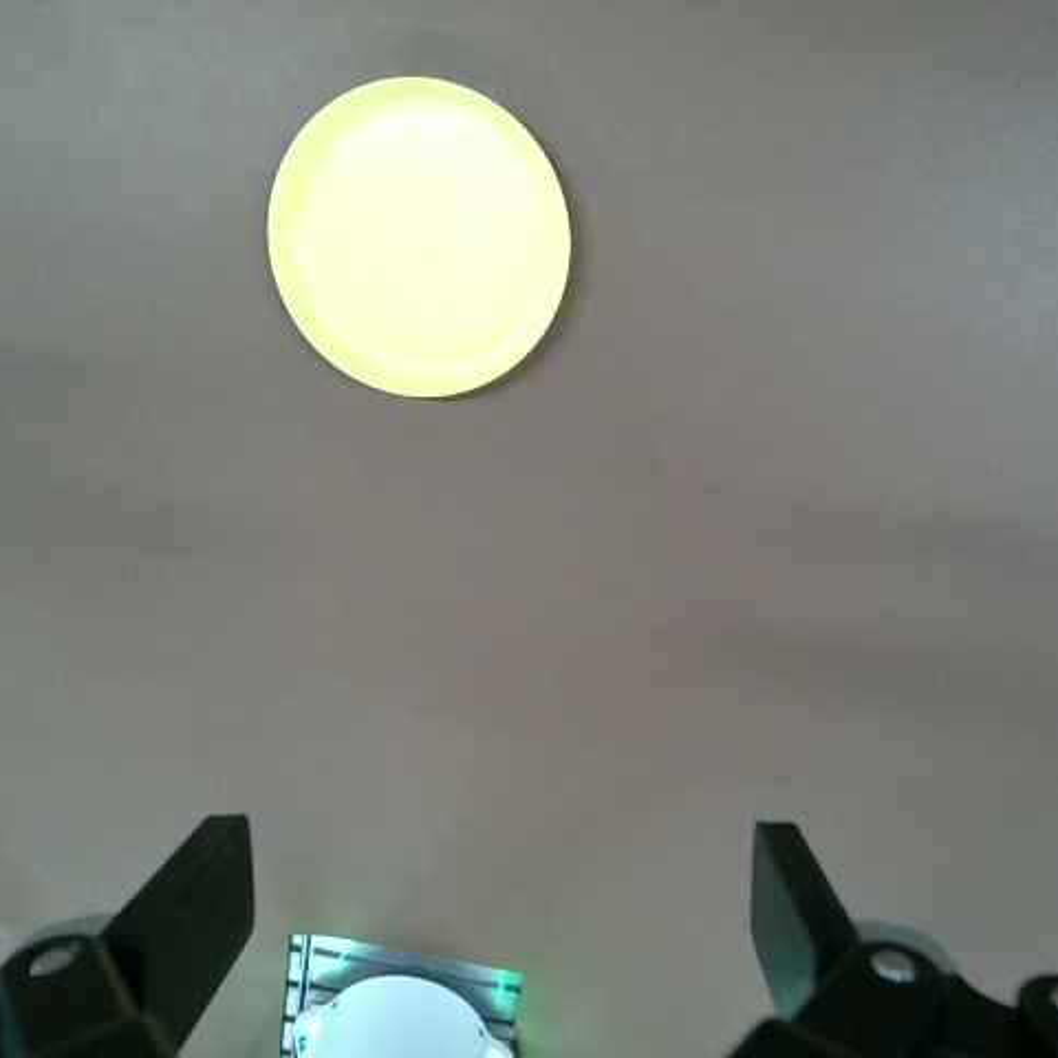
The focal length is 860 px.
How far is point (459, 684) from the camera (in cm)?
62.5
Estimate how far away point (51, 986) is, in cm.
10.1
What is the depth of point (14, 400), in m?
0.576
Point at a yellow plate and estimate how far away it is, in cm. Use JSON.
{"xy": [417, 208], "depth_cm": 52.2}
